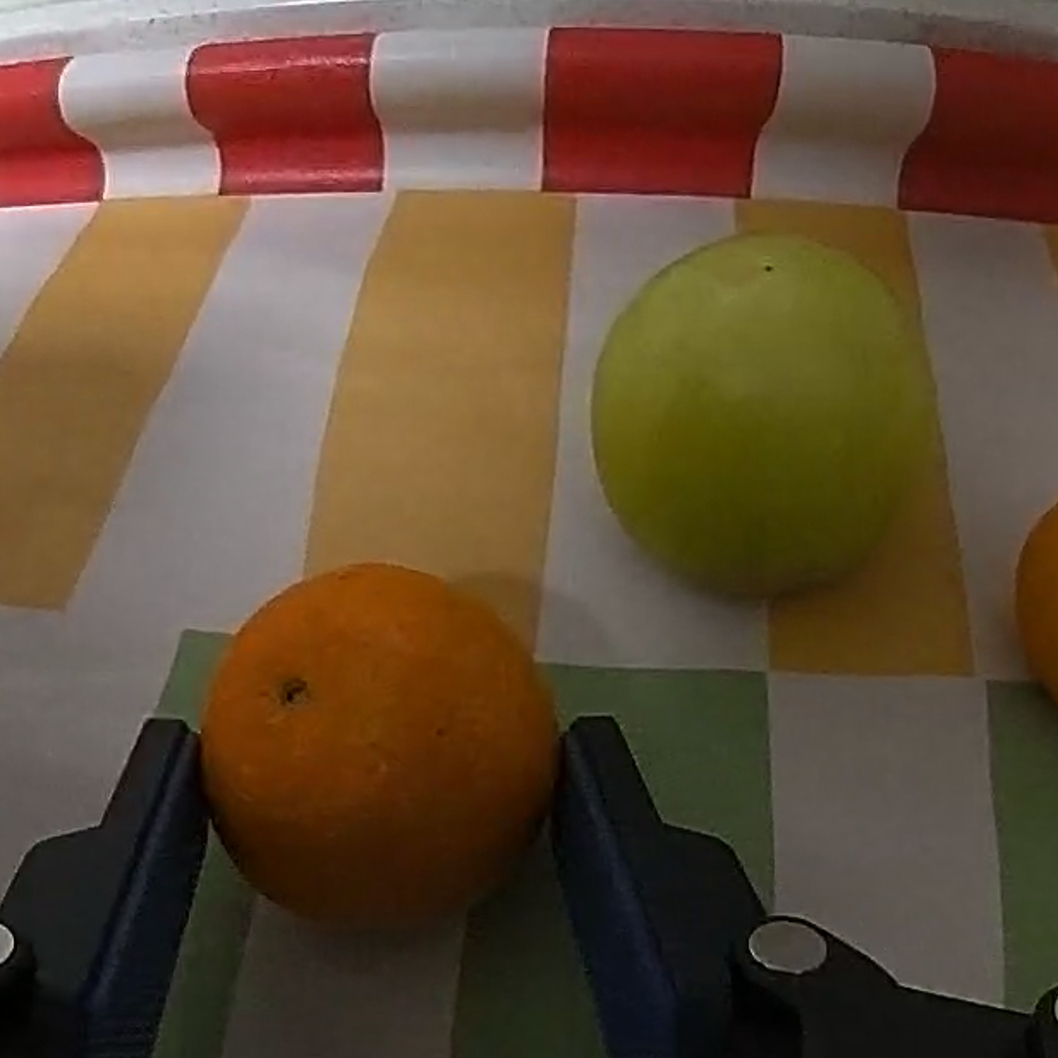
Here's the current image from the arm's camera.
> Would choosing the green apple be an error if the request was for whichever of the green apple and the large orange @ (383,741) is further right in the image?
No
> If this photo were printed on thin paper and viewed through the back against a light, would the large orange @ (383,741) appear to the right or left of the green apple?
Right
